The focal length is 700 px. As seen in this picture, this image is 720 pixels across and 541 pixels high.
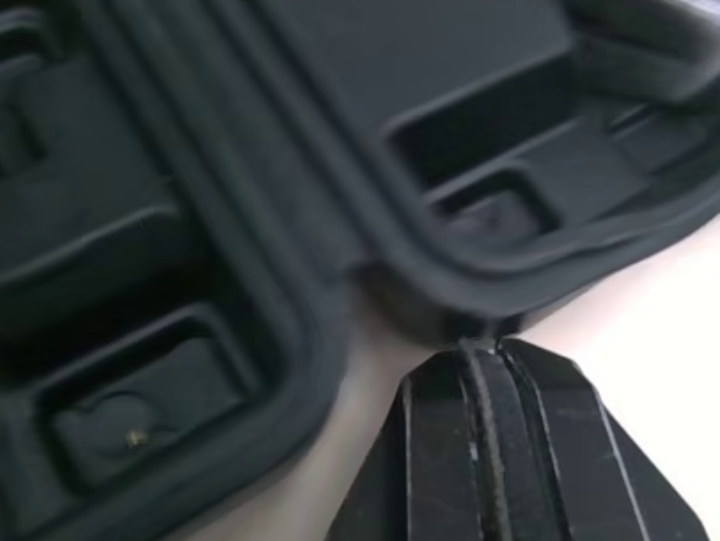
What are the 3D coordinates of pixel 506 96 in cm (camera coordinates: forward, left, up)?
(10.8, -2.3, 2.7)

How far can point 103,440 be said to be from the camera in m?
0.087

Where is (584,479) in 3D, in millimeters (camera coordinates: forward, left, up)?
(61, -21, -19)

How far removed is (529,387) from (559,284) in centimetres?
2.5

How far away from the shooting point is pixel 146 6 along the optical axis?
10.7 centimetres

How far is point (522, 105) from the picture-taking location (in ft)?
0.363

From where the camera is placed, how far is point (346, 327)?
87 mm

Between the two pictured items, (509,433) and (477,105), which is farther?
(477,105)

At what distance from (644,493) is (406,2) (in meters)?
0.081

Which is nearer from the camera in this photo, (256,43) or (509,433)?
(509,433)

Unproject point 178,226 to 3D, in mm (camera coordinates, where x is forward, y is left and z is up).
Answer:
(95, 24, 6)

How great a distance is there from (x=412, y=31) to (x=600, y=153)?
37 mm

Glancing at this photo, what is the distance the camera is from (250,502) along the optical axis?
10.0cm

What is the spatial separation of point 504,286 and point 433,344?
1.6 centimetres

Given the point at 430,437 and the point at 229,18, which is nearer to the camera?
the point at 430,437

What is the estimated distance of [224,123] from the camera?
0.324ft

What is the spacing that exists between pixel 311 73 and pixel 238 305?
0.034 meters

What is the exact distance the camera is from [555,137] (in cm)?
11.6

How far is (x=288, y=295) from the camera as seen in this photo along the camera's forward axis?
0.292ft

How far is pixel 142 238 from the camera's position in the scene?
9.5 cm

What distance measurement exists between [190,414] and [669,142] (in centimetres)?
9.2
